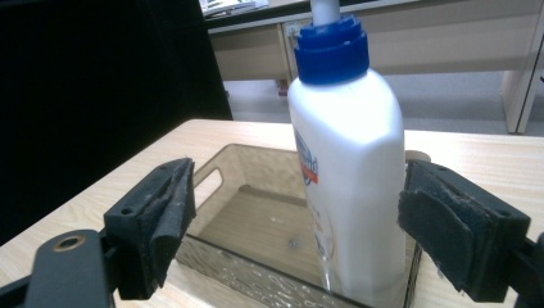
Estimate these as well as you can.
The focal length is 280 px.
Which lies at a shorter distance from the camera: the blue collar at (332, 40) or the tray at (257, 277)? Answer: The blue collar.
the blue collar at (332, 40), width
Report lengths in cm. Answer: 3.4 centimetres.
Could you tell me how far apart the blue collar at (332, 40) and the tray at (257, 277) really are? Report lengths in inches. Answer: 7.7 inches.
